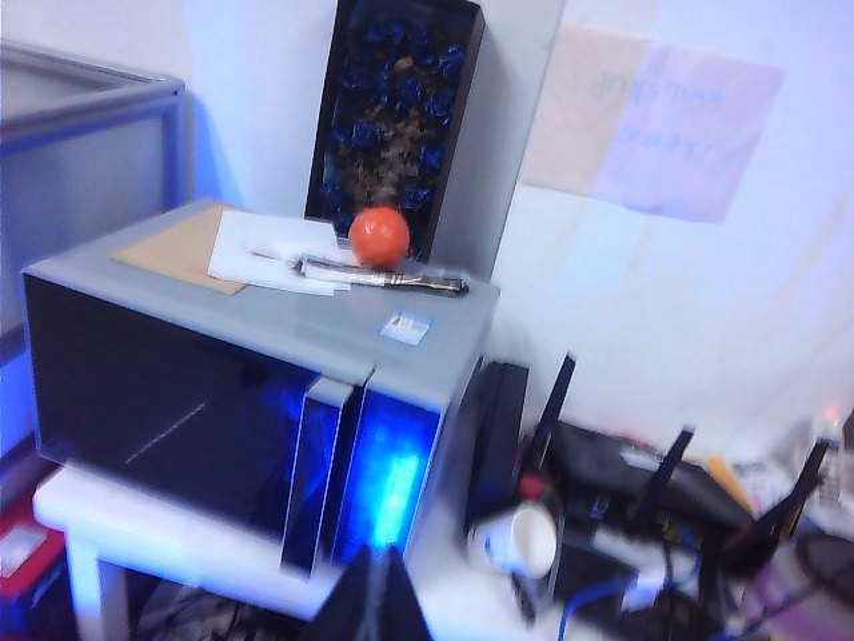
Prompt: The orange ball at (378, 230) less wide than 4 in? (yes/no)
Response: yes

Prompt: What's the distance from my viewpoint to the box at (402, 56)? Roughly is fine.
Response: It's about 96 cm away.

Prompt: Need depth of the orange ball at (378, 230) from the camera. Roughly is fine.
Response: Around 74 cm.

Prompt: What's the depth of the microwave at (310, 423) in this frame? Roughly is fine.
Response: About 55 cm from the camera.

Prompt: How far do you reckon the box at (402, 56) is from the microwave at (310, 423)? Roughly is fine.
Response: Close to 65 cm.

